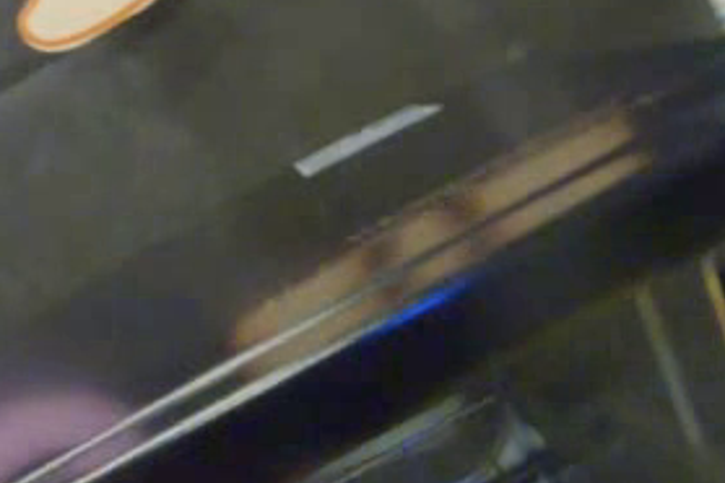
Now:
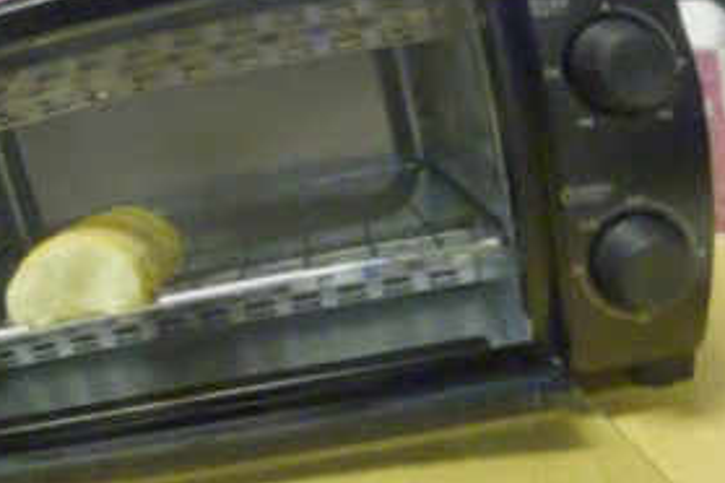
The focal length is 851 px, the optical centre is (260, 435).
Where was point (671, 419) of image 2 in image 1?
out of view
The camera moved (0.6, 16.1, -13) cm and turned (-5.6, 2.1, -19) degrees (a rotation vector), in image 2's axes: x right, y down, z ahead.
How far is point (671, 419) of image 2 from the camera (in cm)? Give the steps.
Match in image 1: out of view, so can't triangulate
Depth by eye: about 31.0 cm
